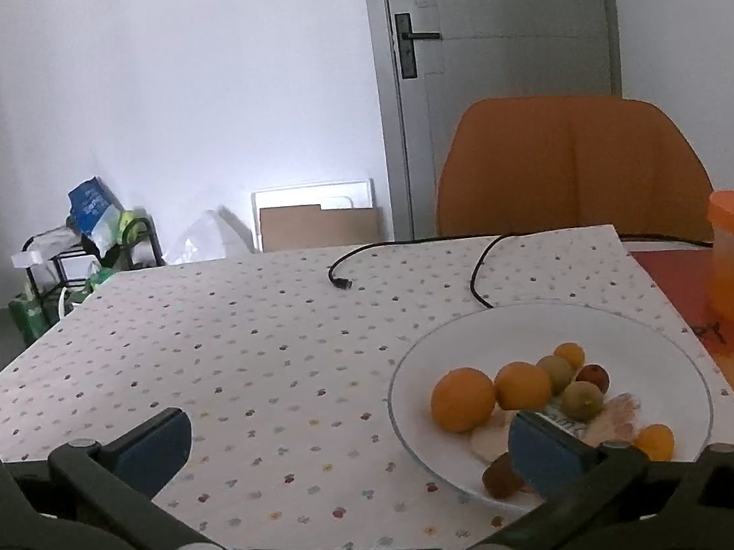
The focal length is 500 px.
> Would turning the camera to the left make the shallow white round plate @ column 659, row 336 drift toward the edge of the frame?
yes
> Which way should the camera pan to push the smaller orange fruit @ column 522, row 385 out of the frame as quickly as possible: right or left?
left
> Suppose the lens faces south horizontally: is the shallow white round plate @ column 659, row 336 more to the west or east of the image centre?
west
